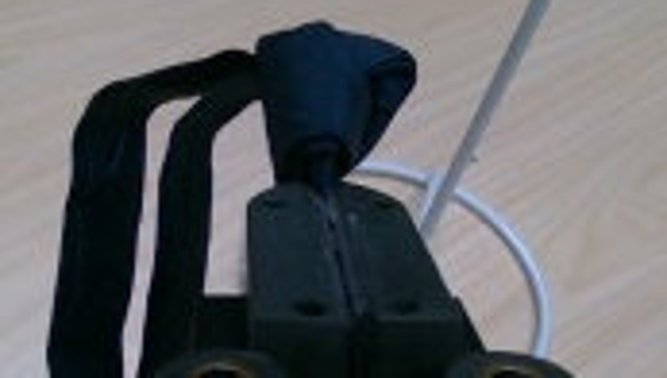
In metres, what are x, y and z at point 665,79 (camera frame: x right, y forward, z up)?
(0.197, 0.526, 0.065)

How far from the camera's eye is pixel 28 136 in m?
0.375

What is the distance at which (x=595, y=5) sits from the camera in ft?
1.846

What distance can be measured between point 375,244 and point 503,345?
0.274 m

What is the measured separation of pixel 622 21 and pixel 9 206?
400mm

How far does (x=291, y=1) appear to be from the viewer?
1.607 feet

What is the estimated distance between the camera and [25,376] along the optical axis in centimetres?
29.7

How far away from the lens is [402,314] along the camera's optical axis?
86 millimetres

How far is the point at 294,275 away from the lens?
0.305 ft

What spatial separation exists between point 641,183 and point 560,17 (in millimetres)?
138

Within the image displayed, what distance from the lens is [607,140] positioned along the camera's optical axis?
473 millimetres

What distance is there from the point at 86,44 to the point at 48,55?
0.85 inches

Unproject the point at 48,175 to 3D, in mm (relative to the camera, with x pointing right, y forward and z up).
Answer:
(-127, 363, 6)

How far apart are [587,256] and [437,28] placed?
0.169m

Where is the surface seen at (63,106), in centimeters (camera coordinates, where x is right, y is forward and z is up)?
(-12.9, 39.3, 3.9)

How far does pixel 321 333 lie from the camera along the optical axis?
85 millimetres

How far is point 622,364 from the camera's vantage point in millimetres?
371
